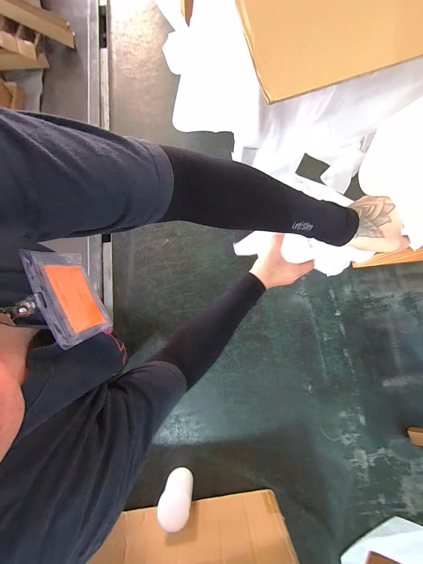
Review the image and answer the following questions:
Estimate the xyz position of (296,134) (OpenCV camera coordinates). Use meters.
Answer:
(0.204, -0.355, 0.512)

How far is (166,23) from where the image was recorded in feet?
2.938

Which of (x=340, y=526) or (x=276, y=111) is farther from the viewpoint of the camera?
(x=340, y=526)

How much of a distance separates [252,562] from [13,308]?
0.599 meters

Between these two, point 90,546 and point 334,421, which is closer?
point 90,546

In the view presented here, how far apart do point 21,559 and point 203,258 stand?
620 millimetres

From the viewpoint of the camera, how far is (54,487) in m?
0.158

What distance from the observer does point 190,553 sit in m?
0.433

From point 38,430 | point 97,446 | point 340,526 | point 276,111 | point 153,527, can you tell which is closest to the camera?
point 38,430

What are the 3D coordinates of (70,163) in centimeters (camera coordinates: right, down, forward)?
(-11.1, -9.3, 16.8)

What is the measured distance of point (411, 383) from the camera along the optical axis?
618mm

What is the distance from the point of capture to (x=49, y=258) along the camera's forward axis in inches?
8.87

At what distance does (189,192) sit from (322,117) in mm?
442

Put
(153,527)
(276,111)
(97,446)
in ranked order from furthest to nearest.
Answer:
(153,527), (276,111), (97,446)

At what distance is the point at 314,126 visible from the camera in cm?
50.6

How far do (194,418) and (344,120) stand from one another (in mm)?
830

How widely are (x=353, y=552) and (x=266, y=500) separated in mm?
243

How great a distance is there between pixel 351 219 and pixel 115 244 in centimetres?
65.0

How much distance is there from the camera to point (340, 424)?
0.600m

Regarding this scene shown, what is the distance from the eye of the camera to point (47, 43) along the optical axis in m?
1.720

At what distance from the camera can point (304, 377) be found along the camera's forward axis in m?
0.624

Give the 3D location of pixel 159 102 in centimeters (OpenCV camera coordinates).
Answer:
(-21.1, -72.8, 86.5)

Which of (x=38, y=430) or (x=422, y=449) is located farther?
(x=422, y=449)
